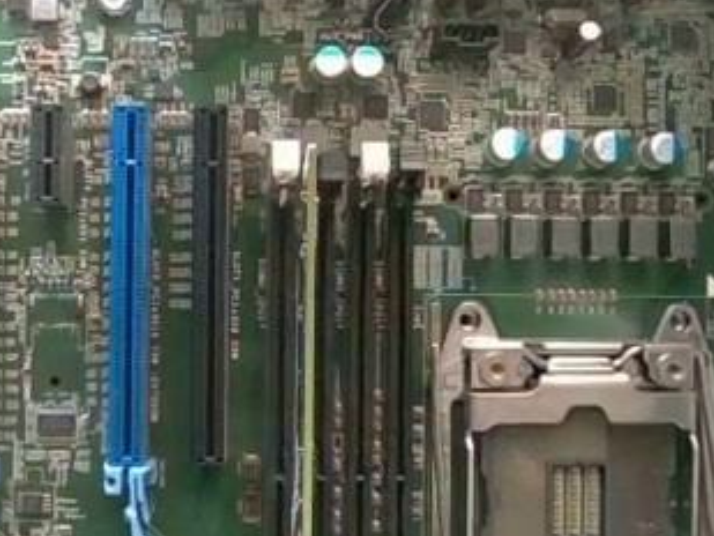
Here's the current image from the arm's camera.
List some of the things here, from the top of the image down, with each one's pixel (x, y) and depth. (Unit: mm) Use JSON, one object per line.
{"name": "black RAM slot", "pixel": [51, 179], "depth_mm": 230}
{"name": "black PCIe slot", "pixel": [211, 252], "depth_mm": 234}

